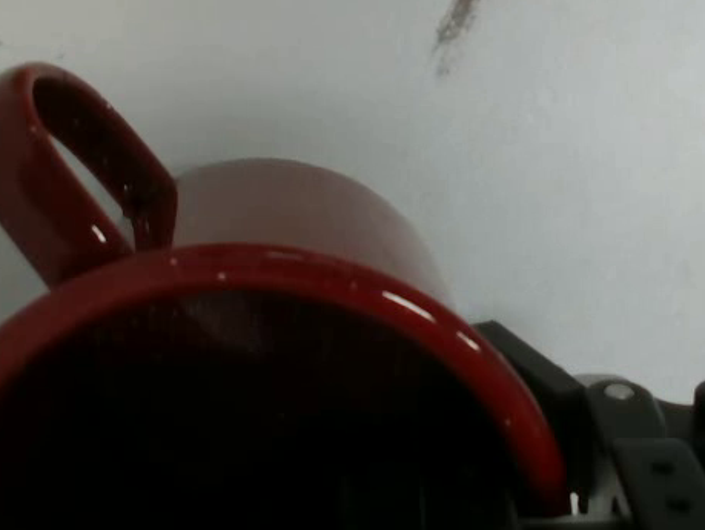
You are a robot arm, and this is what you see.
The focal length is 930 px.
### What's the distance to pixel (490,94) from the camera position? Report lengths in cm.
22.4

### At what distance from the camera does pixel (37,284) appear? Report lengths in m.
0.224

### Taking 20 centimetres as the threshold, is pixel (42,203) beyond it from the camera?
No

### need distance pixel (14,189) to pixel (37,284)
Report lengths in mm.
97

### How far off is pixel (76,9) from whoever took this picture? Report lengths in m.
0.216

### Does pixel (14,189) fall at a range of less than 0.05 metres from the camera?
No

